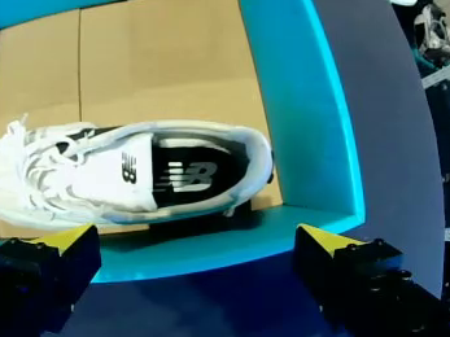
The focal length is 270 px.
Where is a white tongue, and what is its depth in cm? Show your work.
Position in the image: (114, 176)
Edges: (111, 145), (114, 208)
Size in pixels = √((114 - 111)² + (208 - 145)²) = 63 px
Actual size ≈ 4.4 cm
Distance from the camera = focal length · actual size / size in pixels = 270 · 4.4 / 63 = 18.9 cm
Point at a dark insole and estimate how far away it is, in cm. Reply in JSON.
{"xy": [188, 174], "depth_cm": 24.4}
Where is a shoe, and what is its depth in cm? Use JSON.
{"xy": [148, 173], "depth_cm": 17.6}
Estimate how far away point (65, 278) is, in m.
0.072
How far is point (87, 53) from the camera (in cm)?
30.4
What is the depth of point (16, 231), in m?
0.253
